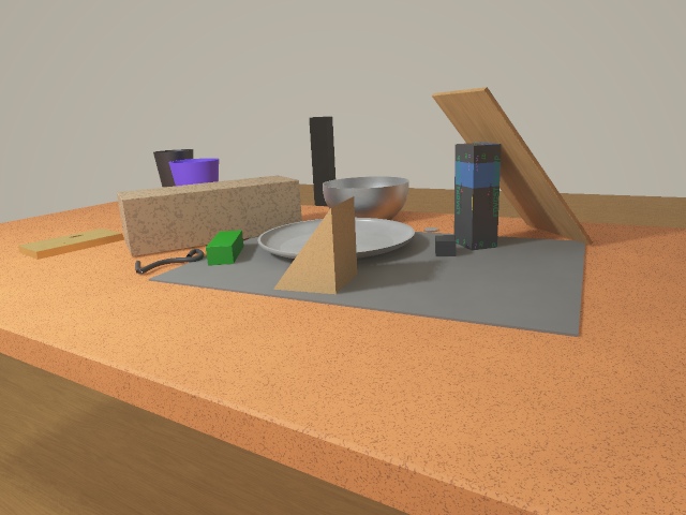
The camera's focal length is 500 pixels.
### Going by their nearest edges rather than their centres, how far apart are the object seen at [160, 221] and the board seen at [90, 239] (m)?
0.034

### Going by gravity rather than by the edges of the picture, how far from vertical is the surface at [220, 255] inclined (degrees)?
0

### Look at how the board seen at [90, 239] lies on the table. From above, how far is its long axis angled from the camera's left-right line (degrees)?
50

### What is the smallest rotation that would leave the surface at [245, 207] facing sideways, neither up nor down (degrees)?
0

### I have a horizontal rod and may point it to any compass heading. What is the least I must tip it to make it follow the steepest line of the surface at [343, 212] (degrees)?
90

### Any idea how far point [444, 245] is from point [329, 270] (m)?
0.152

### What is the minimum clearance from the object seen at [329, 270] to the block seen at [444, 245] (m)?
0.095

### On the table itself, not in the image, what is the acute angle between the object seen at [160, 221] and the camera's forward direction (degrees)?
63

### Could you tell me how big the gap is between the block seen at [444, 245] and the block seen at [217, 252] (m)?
0.214

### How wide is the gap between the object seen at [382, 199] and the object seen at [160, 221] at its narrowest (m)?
0.045

